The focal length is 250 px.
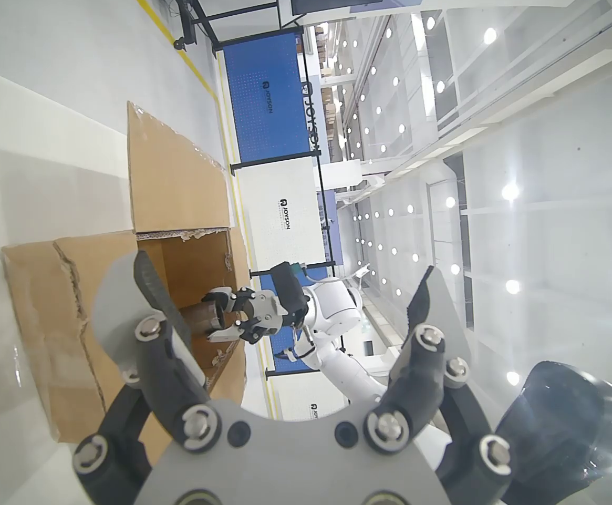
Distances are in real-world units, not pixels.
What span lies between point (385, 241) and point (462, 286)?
2.418 meters

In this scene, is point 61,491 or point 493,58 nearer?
point 61,491

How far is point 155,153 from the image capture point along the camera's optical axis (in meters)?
0.255

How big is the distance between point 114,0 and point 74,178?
184.7 centimetres

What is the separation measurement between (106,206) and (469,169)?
5.315 metres

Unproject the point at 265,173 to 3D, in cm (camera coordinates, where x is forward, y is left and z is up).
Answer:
(319.1, 51.5, 100.0)

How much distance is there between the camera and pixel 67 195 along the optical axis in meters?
0.319

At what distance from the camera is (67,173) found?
1.055 ft

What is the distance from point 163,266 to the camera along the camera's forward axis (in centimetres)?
52.5

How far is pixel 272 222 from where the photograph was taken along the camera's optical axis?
3.237 meters

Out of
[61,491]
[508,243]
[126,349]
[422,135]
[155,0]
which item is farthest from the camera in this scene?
[422,135]

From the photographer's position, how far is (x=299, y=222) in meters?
3.205

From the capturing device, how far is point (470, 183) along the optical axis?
4.415 meters

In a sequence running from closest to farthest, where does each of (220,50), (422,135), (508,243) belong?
(220,50) → (508,243) → (422,135)

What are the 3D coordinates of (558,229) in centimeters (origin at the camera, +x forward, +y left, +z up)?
(317.1, -327.2, 29.6)

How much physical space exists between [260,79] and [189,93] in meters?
1.186

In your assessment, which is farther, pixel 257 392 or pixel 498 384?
pixel 498 384

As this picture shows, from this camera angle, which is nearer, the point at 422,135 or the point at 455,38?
the point at 455,38

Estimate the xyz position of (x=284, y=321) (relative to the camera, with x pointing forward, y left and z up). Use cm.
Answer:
(42.3, 3.7, -11.6)

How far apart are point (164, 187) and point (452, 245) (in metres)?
5.581

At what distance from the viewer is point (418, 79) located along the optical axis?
471.9 cm

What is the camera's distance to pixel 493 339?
4241mm

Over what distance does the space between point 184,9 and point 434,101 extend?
4.451 meters
